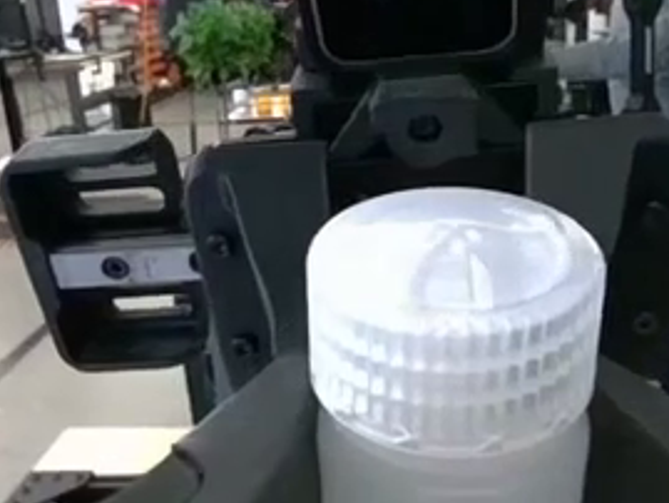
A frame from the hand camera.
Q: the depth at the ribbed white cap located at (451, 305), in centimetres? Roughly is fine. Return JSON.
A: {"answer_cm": 8}
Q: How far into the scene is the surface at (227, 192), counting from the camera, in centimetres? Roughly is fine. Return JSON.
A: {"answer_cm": 17}
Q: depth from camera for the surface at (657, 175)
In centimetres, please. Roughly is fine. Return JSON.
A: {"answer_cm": 15}
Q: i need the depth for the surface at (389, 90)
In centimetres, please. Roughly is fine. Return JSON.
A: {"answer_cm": 18}
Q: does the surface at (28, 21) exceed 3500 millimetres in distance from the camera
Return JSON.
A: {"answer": true}
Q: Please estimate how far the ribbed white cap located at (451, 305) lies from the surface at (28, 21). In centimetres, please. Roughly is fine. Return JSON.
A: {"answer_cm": 587}
